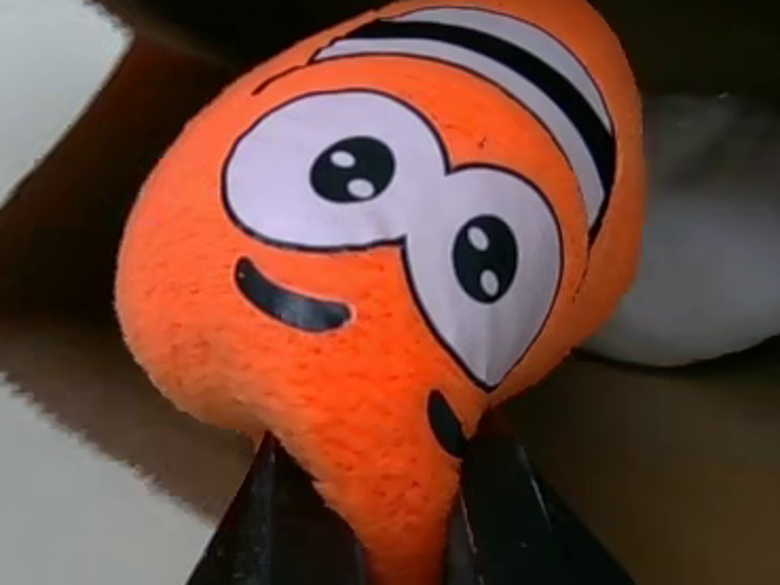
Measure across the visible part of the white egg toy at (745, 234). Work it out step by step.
Actual size ~ 5.5 cm
Edge pixels: (715, 357), (775, 113)
Size in pixels = sqrt((775 - 715)**2 + (357 - 113)**2) = 251 px
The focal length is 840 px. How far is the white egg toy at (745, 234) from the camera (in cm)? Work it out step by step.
Depth = focal length * actual size / size in pixels = 840 * 5.5 / 251 = 18.4 cm
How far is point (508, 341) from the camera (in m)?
0.081
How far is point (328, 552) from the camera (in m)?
0.065
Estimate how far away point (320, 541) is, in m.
0.066
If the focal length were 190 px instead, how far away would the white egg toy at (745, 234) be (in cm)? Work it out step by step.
Depth = focal length * actual size / size in pixels = 190 * 5.5 / 251 = 4.2 cm
